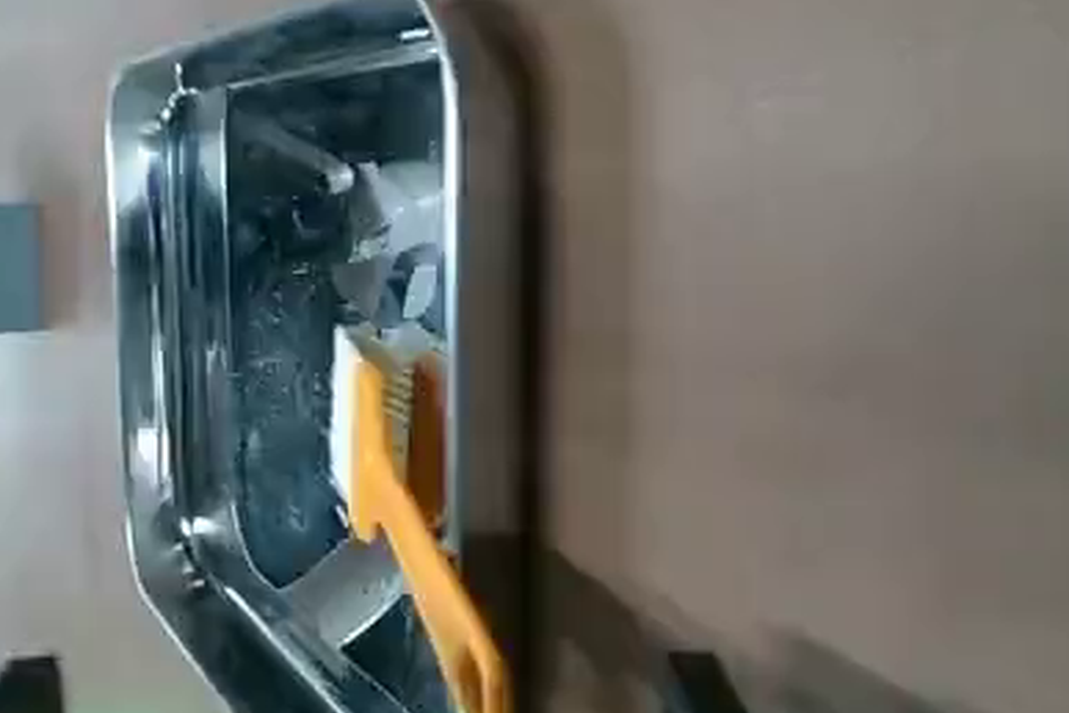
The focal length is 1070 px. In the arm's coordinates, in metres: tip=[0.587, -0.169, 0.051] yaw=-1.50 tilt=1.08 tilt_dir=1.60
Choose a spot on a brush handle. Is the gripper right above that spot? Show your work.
Brush handle: at (476, 672)
Spot straight below the gripper: (659, 597)
Offset right in the picture ~ -0.009 m
Offset up in the picture ~ -0.009 m
Picture right, in the arm's axes = (cos(yaw), sin(yaw)) = (cos(-1.50), sin(-1.50)) = (0.071, -0.997)
Picture up, in the arm's axes = (-sin(yaw), cos(yaw)) = (0.997, 0.071)
Move = offset right * picture right + offset up * picture up = -0.009 * (0.071, -0.997) + (-0.009) * (0.997, 0.071) = (-0.010, 0.008) m
Goal = tip + move = (0.587, -0.169) + (-0.010, 0.008) = (0.577, -0.161) m
Length of the move = sqrt((-0.010)**2 + 0.008**2) = 0.013 m
Lined up (within 0.02 m)? 0.013 < 0.02, so yes
